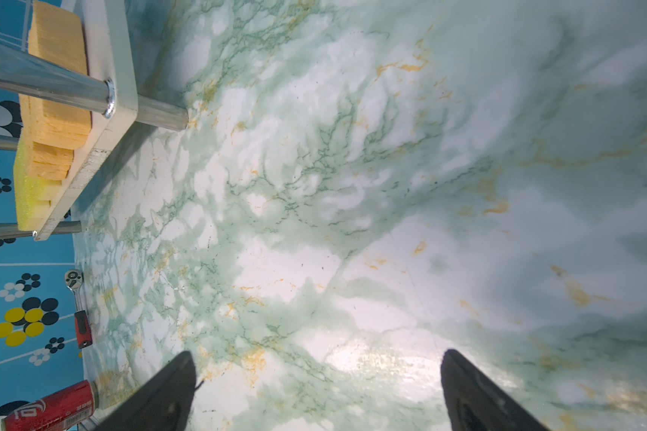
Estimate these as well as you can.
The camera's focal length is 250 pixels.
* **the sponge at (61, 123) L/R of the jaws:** left
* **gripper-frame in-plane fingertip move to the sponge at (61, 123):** left by 23.3 cm, up by 5.7 cm
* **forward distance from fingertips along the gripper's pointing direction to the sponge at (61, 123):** 18.6 cm
